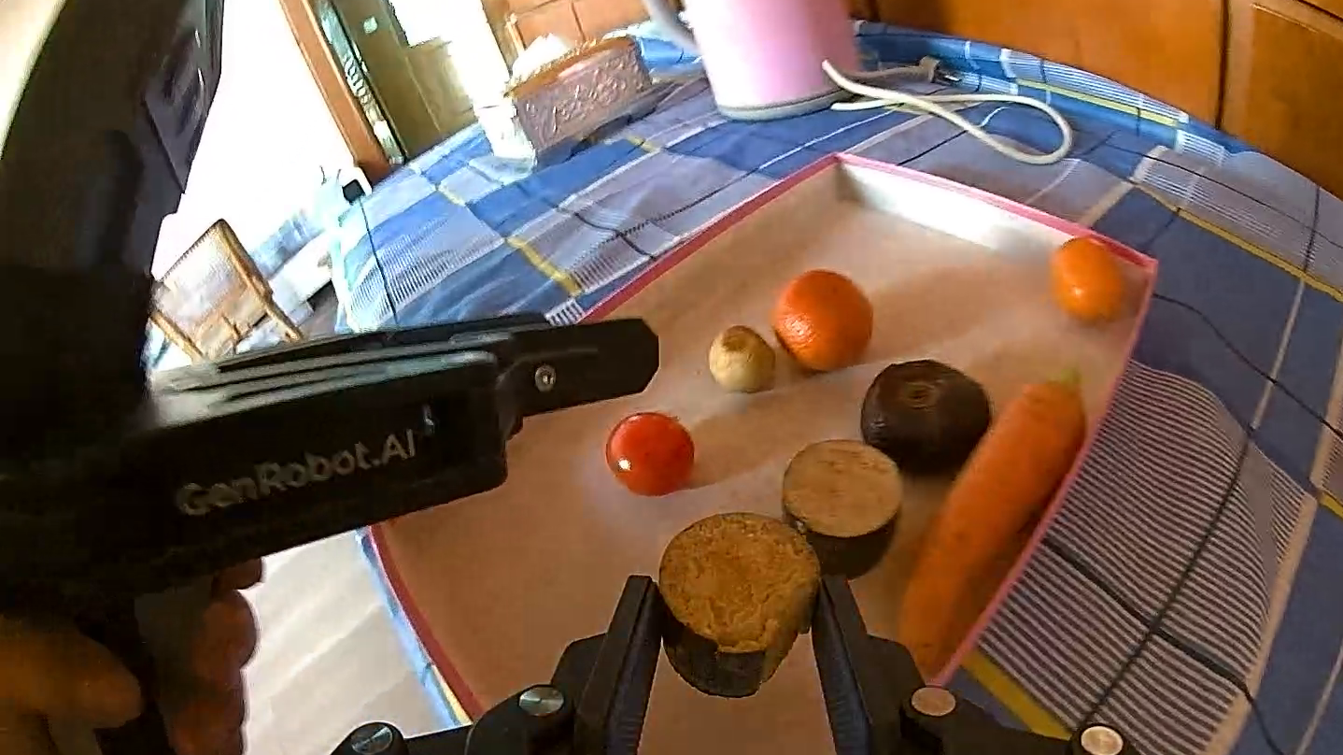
Measured across, the orange @ (x=822, y=320) comes to 0.038 m.
The blue checked cloth sits 0.134 m from the camera.
A gripper closing on the small yellowish round fruit @ (x=739, y=362) needs an opening of about 0.025 m.
As the crow flies, the blue checked cloth @ (x=1216, y=597) to the orange @ (x=822, y=320) is 0.173 m.
